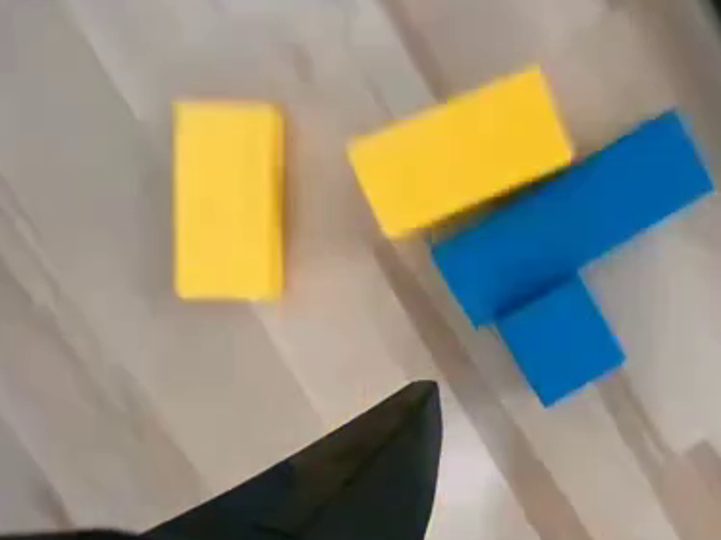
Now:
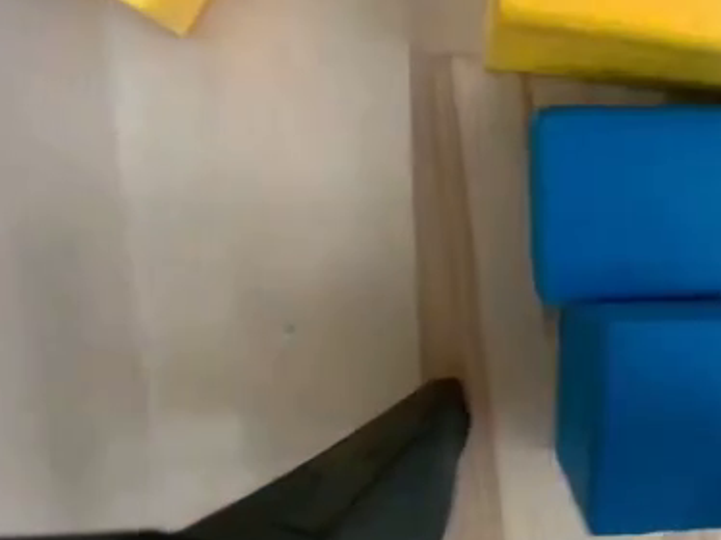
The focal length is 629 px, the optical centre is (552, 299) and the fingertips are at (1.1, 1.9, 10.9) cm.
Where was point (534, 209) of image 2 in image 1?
[451, 293]
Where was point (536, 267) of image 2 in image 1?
[466, 317]
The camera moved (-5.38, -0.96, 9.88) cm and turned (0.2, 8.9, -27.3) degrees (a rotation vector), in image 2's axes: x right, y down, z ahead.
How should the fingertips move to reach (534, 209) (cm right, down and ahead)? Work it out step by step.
Match in image 1: (451, 293)
Lens distortion: small
With the camera's turn undone = (451, 293) rotated by (-0.2, -8.9, 27.3) degrees = (365, 224)
Disparity in x = 365 − 534 = -169 px
Pixels from centre = 365 − 552 = -187 px
Depth = (focal length × move right − pixels from centre × move ahead) / disparity = (629 × (-5.38) − (-187) × 9.88) / (-169) = (-3384.02 − (-1847.56)) / (-169) = -1536.46 / (-169) = 9.1 cm
Right of the camera = (x − centre x) × depth / focal length = (534 − 552) × 9.1 / 629 = -0.3 cm
Down from the camera = (y − centre y) × depth / focal length = (209 − 299) × 9.1 / 629 = -1.3 cm
Offset = (right, down, depth) − fingertips = (-0.3, -1.3, 9.1) − (1.1, 1.9, 10.9) = (-1.4, -3.2, -1.8) cm
Between the fingers? no
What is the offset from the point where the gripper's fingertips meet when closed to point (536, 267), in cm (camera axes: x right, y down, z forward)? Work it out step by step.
Match in image 1: (466, 317)
Lens distortion: small
With the camera's turn undone = (466, 317) rotated by (-0.2, -8.9, 27.3) degrees = (368, 253)
Disparity in x = 368 − 536 = -168 px
Pixels from centre = 368 − 552 = -184 px
Depth = (focal length × move right − pixels from centre × move ahead) / disparity = (629 × (-5.38) − (-184) × 9.88) / (-168) = (-3384.02 − (-1817.92)) / (-168) = -1566.1 / (-168) = 9.3 cm
Right of the camera = (x − centre x) × depth / focal length = (536 − 552) × 9.3 / 629 = -0.2 cm
Down from the camera = (y − centre y) × depth / focal length = (267 − 299) × 9.3 / 629 = -0.5 cm
Offset = (right, down, depth) − fingertips = (-0.2, -0.5, 9.3) − (1.1, 1.9, 10.9) = (-1.3, -2.4, -1.6) cm
Between the fingers? no
